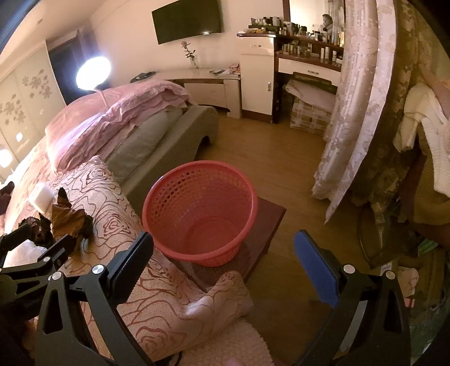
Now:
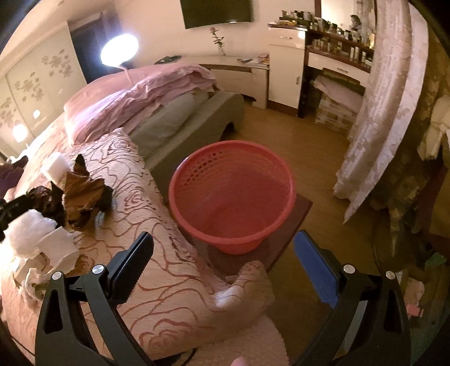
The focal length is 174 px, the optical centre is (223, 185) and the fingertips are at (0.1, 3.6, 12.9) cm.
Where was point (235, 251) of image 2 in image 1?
[211, 263]
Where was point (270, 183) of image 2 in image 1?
[236, 198]
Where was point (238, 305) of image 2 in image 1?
[206, 313]
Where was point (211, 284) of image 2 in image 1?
[187, 295]
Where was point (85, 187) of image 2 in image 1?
[69, 218]
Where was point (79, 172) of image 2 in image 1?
[62, 204]
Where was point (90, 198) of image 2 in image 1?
[74, 227]
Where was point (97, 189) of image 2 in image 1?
[79, 218]
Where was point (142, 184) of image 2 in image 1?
[118, 210]
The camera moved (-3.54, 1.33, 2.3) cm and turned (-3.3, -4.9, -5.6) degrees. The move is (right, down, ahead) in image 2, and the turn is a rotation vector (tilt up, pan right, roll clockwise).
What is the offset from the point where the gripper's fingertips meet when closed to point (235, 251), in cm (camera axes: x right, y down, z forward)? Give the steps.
Same point in image 1: (211, 263)
Lens distortion: too large to triangulate
Depth by eye ≈ 33.3 cm
Right of the camera ≈ 2.4 cm
Down from the camera ≈ 13.3 cm
Offset = (right, down, depth) - fingertips = (2.4, 13.3, 33.3) - (0.1, 3.6, 12.9) = (2.3, 9.7, 20.4) cm
Would closing now pinch that exact spot? no
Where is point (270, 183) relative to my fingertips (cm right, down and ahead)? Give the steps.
Same point in image 1: (236, 198)
Lens distortion: small
With the camera's turn undone = (236, 198) rotated by (3.3, 4.9, 5.6) degrees = (250, 190)
Shift in x = 250 - 270 = -20 px
Pixels from centre = 250 - 223 = 27 px
Depth = (focal length × move right - pixels from centre × move ahead) / shift = (174 × (-3.54) - 27 × 2.3) / (-20) = (-615.96 - 62.1) / (-20) = -678.06 / (-20) = 33.9 cm
Right of the camera ≈ 9.5 cm
Down from the camera ≈ -0.3 cm
Offset = (right, down, depth) - fingertips = (9.5, -0.3, 33.9) - (0.1, 3.6, 12.9) = (9.4, -3.9, 21.0) cm
Would closing now pinch that exact spot? no
